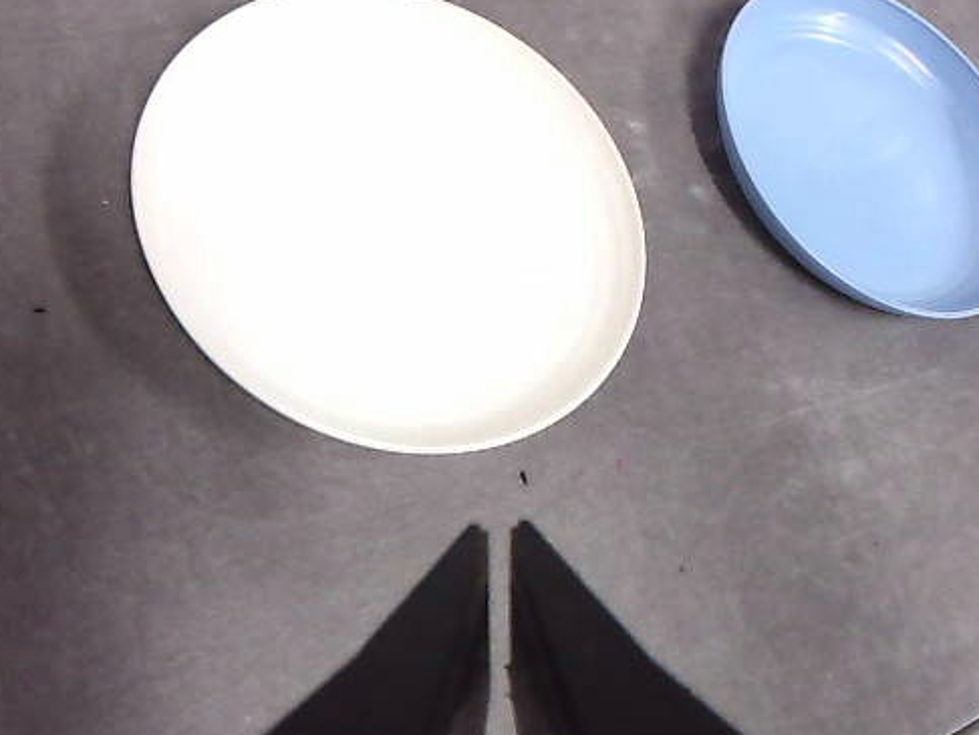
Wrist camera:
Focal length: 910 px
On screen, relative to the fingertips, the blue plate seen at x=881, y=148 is higher.
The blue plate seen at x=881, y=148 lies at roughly 19.6 inches from the camera.
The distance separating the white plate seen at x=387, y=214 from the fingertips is 10.4 inches.
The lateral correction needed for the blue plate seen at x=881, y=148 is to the right.
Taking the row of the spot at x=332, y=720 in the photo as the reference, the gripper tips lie above it.
